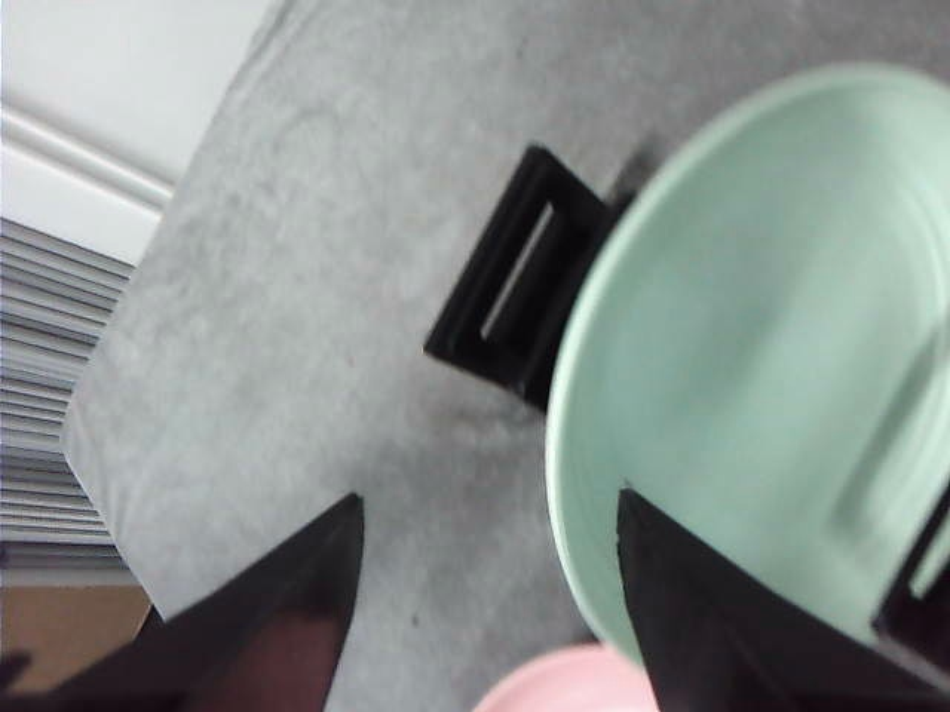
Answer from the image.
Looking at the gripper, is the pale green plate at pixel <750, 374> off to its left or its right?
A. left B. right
B
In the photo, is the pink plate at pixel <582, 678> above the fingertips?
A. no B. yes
A
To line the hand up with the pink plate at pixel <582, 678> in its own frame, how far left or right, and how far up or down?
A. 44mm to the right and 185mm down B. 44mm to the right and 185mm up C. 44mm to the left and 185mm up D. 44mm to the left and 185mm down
A
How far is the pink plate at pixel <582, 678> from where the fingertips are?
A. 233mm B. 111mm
A
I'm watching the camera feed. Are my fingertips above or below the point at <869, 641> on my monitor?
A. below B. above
B
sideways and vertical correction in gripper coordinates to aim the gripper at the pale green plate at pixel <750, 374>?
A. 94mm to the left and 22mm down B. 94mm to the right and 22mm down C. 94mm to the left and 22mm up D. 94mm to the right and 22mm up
B
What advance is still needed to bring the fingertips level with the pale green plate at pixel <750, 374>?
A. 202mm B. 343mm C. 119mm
C
